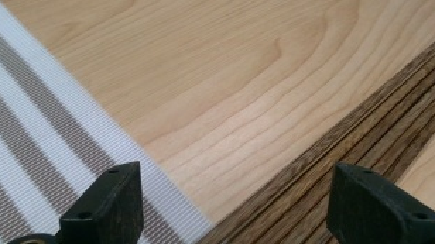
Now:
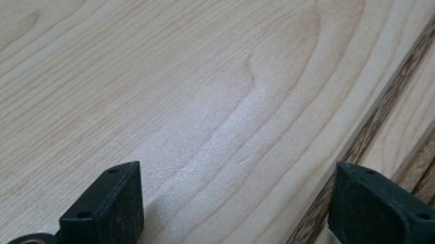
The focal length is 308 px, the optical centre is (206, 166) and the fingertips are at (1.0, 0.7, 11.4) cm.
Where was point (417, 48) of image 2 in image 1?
[390, 48]
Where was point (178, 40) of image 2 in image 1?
[230, 24]
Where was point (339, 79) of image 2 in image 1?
[338, 58]
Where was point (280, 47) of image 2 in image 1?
[298, 36]
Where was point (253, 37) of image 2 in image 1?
[281, 28]
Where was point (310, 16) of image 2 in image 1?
[320, 20]
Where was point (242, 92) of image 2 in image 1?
[273, 57]
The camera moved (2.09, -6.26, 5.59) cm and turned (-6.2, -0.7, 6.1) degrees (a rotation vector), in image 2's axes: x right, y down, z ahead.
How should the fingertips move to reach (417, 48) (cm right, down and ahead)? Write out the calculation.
Same point in image 1: (390, 48)
Lens distortion: small
Without the rotation = (390, 48) rotated by (6.2, 0.7, -6.1) degrees = (389, -14)
Shift in y = -14 − 48 = -62 px
Pixels from centre = -14 − 166 = -180 px
Depth = (focal length × move down − pixels from centre × move ahead) / shift = (308 × (-6.26) − (-180) × 5.59) / (-62) = (-1928.08 − (-1006.2)) / (-62) = -921.88 / (-62) = 14.9 cm
Right of the camera ≈ 10.4 cm
Down from the camera ≈ -5.8 cm
Offset = (right, down, depth) − fingertips = (10.4, -5.8, 14.9) − (1.0, 0.7, 11.4) = (9.4, -6.5, 3.5) cm
If I closed now, would that point be between the fingertips? no
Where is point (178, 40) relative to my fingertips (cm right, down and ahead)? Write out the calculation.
Same point in image 1: (230, 24)
Lens distortion: small
Without the rotation = (230, 24) rotated by (6.2, 0.7, -6.1) degrees = (217, -21)
Shift in y = -21 − 40 = -61 px
Pixels from centre = -21 − 166 = -187 px
Depth = (focal length × move down − pixels from centre × move ahead) / shift = (308 × (-6.26) − (-187) × 5.59) / (-61) = (-1928.08 − (-1045.33)) / (-61) = -882.75 / (-61) = 14.5 cm
Right of the camera = (x − centre x) × depth / focal length = (178 − 206) × 14.5 / 308 = -1.3 cm
Down from the camera = (y − centre y) × depth / focal length = (40 − 166) × 14.5 / 308 = -5.9 cm
Offset = (right, down, depth) − fingertips = (-1.3, -5.9, 14.5) − (1.0, 0.7, 11.4) = (-2.3, -6.6, 3.1) cm
If I closed now, would that point be between the fingertips? no
